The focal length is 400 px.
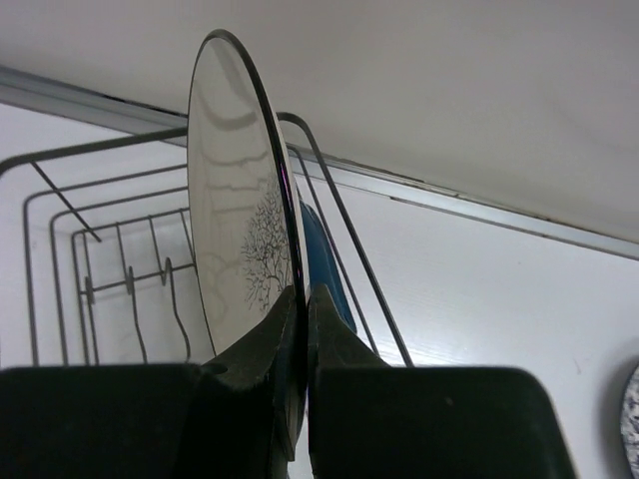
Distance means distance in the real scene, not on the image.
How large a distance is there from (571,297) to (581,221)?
0.414 ft

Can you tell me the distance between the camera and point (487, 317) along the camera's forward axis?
1.370ft

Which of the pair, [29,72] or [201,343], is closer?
[201,343]

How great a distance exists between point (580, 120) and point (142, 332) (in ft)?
1.53

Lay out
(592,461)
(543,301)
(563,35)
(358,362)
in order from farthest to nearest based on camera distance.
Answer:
(543,301) → (592,461) → (563,35) → (358,362)

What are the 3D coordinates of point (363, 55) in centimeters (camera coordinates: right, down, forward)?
(4.0, -17.5, 36.7)

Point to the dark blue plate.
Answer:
(324, 259)

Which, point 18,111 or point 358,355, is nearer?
point 358,355

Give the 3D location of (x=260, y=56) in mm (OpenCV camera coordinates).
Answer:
(-61, -184, 388)

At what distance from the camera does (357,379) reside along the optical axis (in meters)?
0.03

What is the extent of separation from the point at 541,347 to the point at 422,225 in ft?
0.59

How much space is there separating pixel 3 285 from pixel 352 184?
365 millimetres

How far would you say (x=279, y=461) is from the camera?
68 millimetres

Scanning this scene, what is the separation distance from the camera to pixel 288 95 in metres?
0.42

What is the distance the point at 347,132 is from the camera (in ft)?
1.49

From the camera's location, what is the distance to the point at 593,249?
0.49 meters

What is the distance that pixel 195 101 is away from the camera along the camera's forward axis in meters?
0.23

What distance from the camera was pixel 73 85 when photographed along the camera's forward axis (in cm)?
46.5
